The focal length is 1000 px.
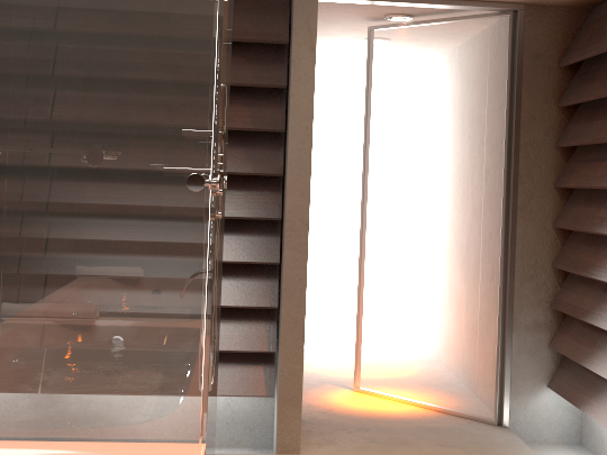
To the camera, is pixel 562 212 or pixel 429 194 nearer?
pixel 562 212

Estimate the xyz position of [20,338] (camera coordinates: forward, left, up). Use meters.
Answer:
(2.36, 0.65, -0.26)

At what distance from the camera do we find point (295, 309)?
4.12 metres

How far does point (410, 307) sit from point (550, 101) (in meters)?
1.27

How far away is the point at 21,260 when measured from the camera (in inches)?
92.5

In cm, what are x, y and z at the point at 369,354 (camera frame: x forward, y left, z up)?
(534, -35, -67)

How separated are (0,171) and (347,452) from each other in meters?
2.33

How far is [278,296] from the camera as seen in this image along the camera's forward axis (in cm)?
447

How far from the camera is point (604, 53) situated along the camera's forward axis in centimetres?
437

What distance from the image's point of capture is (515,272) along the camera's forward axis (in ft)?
15.3

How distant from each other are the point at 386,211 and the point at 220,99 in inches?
115

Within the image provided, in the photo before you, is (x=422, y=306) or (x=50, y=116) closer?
(x=50, y=116)

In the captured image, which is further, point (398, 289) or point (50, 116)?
point (398, 289)

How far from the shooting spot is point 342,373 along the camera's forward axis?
590 centimetres

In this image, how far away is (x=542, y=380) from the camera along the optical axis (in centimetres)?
470

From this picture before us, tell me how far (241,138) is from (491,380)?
1.67 m

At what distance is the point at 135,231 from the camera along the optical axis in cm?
236

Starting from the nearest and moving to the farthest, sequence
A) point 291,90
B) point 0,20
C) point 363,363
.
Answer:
point 0,20, point 291,90, point 363,363

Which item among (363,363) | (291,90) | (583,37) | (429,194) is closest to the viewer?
(291,90)

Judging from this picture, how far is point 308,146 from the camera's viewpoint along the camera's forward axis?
409 cm

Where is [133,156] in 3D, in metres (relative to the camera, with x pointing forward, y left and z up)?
(2.35, 0.40, 0.17)

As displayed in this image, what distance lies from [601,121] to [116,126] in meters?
2.50

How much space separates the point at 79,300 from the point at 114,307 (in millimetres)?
81
